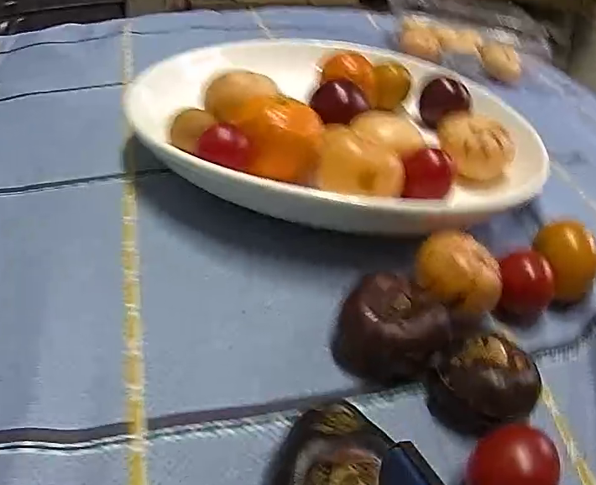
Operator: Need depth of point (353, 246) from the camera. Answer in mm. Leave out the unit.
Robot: 245
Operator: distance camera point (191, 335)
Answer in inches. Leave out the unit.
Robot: 7.4
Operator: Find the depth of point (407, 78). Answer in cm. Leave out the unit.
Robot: 35.4
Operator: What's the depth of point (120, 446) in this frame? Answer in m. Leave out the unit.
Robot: 0.147
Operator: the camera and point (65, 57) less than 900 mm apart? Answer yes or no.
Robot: yes
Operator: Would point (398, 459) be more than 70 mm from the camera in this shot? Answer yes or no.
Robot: yes
